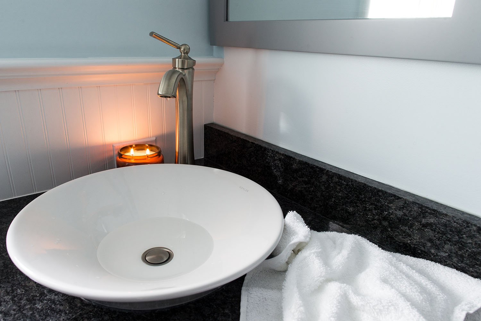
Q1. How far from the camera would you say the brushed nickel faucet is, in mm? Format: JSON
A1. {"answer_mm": 962}

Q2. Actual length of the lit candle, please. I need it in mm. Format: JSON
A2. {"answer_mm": 92}

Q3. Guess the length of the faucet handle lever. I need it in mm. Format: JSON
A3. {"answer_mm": 84}

